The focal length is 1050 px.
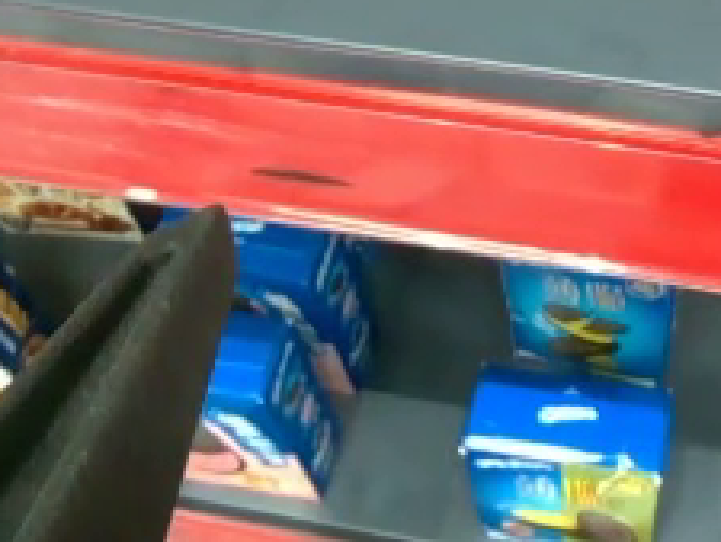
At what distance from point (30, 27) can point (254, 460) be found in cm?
32.5

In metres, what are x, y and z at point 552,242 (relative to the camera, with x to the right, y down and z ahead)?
(0.050, -0.008, 0.269)

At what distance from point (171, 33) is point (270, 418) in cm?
28.1

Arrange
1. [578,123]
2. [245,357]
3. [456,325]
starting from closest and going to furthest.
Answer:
[578,123], [245,357], [456,325]

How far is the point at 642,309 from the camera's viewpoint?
0.56 meters

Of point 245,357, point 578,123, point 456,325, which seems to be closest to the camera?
point 578,123

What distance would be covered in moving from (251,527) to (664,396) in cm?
25.8

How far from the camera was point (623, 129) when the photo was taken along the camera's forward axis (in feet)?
0.80

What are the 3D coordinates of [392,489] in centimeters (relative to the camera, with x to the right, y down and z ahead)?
(2.0, 12.6, 61.3)

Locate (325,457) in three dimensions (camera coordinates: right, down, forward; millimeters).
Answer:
(-18, 106, 611)

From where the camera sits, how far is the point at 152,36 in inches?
11.41

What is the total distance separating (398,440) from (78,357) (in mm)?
536

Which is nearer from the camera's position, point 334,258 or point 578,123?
point 578,123

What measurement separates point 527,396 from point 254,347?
0.14 meters

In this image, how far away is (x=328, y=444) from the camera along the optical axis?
61.6 centimetres

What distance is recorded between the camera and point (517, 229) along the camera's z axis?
0.887 ft

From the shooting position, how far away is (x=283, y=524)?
61.7cm

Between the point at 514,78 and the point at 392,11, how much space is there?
40mm

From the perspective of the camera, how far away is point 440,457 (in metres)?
0.62

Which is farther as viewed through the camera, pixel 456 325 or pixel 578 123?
pixel 456 325

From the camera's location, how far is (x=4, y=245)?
2.534 ft

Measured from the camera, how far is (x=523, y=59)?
258 mm
